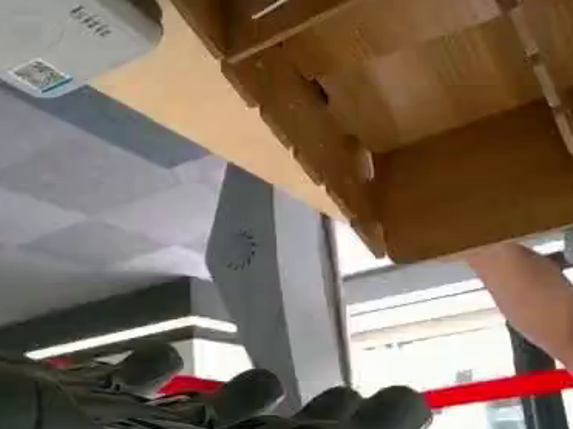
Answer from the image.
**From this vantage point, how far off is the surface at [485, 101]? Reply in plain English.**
It's 31.1cm away.

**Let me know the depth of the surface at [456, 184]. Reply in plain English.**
Roughly 31.9cm.

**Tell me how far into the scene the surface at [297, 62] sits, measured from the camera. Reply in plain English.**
Looks like 29.9cm.

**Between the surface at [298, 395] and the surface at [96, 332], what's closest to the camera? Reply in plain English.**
The surface at [298, 395] is closer.

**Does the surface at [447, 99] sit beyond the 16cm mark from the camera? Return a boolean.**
true

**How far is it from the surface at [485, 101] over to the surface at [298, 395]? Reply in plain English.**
112.0cm or so.

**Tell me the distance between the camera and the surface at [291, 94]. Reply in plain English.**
29.2cm from the camera.

